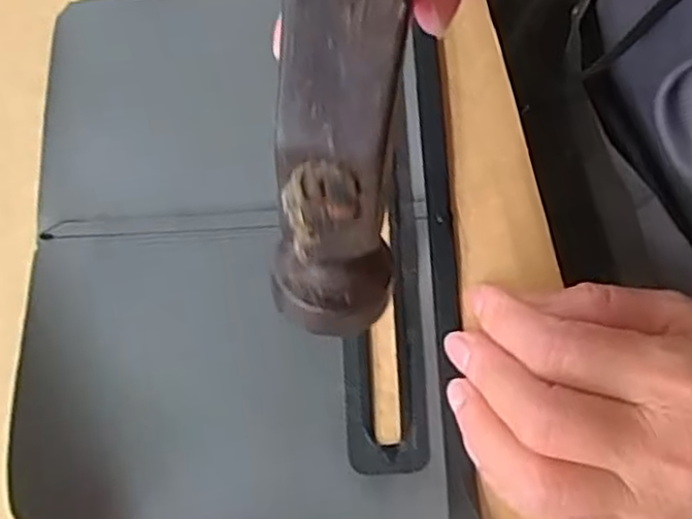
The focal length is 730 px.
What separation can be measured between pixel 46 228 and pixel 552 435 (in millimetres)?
204

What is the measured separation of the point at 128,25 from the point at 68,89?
3.7 centimetres

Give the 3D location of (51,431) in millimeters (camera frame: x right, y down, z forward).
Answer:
(-109, 63, 287)

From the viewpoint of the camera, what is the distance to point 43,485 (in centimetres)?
28.2

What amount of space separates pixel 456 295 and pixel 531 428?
6.5 centimetres

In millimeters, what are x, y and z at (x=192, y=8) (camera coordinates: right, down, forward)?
(-67, -109, 308)

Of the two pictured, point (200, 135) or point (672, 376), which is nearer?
point (672, 376)

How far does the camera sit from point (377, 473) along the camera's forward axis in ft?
0.89

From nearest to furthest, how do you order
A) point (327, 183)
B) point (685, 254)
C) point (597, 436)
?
point (327, 183), point (597, 436), point (685, 254)

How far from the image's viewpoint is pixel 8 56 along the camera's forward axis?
31.0 centimetres

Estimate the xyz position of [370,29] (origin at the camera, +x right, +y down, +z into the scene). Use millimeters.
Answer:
(4, -40, 121)

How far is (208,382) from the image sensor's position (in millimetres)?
287

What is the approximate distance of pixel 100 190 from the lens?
0.972 ft

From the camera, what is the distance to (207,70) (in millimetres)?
303

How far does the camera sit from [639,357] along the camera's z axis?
235 mm

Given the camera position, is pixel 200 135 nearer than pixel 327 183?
No

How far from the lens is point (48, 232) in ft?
0.97

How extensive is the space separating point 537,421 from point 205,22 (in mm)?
207

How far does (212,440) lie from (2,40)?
0.19 metres

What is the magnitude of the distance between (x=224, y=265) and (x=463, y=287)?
0.09 metres

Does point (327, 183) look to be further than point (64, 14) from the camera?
No

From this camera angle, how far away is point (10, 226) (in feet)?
0.97

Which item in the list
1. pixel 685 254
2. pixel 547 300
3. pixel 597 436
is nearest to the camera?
pixel 597 436
